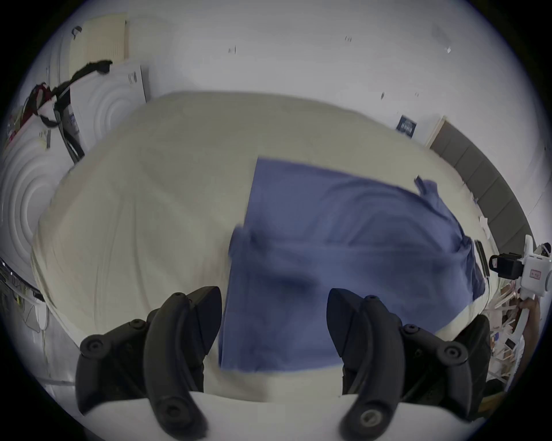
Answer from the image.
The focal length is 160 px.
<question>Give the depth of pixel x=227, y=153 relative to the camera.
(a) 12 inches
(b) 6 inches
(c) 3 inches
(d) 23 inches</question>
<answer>(a) 12 inches</answer>
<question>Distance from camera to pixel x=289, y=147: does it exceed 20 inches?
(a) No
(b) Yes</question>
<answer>(a) No</answer>
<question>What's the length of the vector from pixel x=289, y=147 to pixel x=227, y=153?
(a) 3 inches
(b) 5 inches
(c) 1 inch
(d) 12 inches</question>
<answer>(b) 5 inches</answer>
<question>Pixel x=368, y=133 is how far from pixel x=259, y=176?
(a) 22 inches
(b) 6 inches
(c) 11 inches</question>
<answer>(a) 22 inches</answer>
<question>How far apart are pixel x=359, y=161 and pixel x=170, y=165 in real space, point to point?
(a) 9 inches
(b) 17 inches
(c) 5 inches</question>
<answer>(b) 17 inches</answer>
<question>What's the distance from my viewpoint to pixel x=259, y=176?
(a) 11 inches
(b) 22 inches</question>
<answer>(a) 11 inches</answer>
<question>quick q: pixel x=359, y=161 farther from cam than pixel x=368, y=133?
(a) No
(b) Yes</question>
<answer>(a) No</answer>
